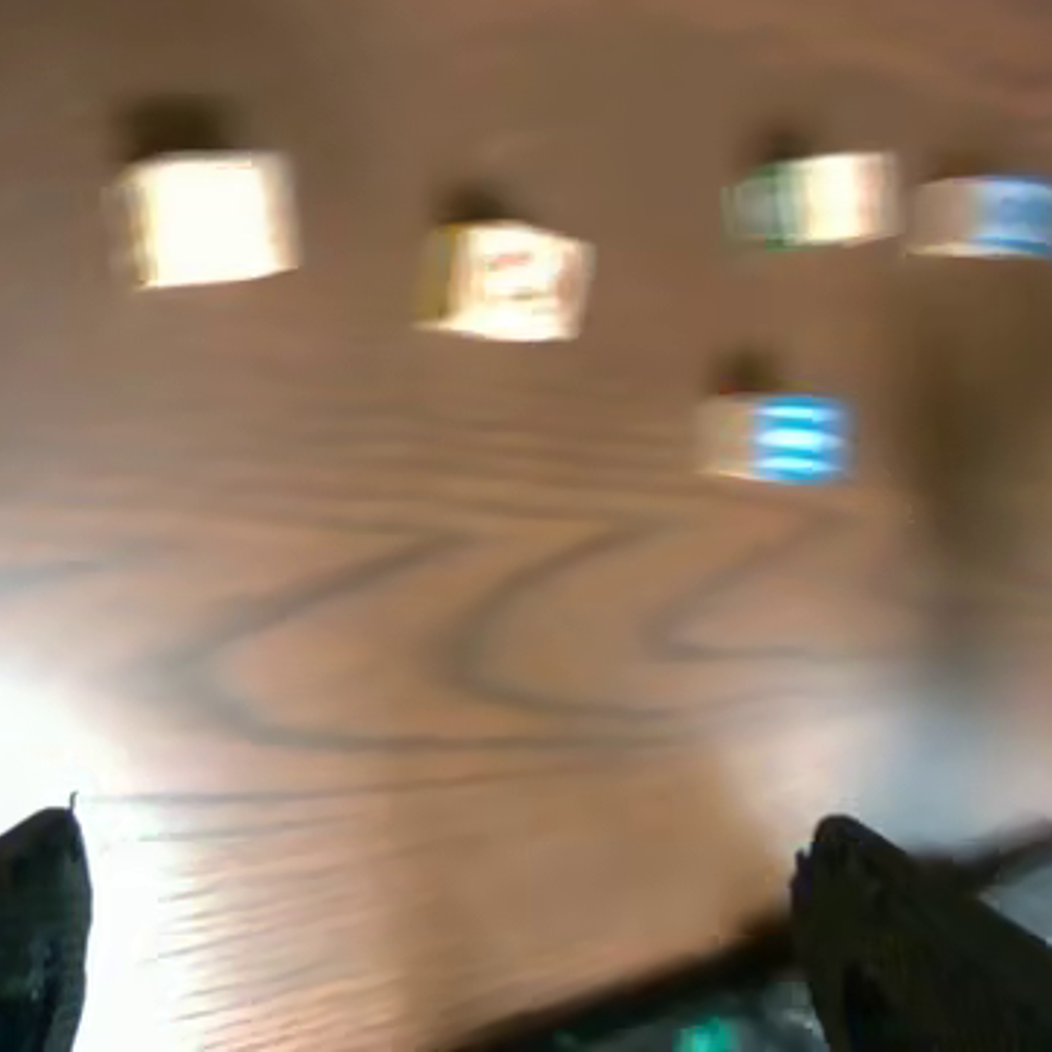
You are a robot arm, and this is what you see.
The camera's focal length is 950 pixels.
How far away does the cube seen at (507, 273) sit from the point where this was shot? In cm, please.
approx. 27.9cm

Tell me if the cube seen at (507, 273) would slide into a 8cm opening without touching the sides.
yes

